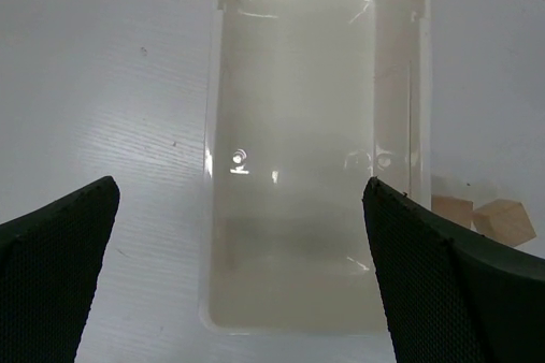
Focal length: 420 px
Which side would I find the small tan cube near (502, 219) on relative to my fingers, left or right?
Right.

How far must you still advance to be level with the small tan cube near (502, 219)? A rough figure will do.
8 centimetres.

